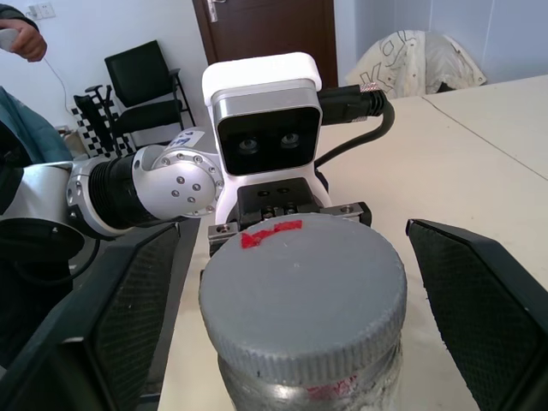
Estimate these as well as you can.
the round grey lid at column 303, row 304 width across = 4.4 cm
